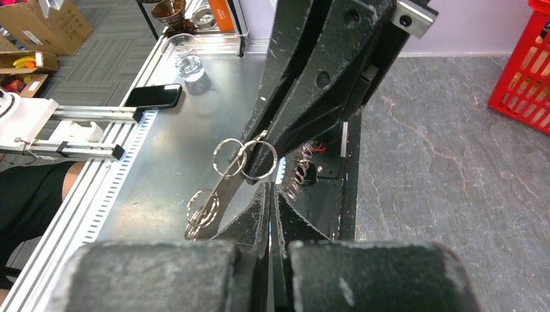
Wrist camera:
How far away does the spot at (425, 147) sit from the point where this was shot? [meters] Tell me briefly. Relative to the camera, the spot at (425, 147) sits at a depth of 0.537 meters.
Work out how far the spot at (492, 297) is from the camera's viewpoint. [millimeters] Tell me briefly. The range from the camera to the spot at (492, 297) is 399 millimeters.
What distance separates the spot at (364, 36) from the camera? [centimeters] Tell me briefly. Relative to the camera, the spot at (364, 36) sits at a depth of 12.2 centimeters.
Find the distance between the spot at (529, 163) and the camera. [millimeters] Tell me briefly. The spot at (529, 163) sits 488 millimeters from the camera.
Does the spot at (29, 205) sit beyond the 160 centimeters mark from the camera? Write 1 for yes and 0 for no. 0
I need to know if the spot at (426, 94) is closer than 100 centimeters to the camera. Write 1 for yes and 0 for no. 1
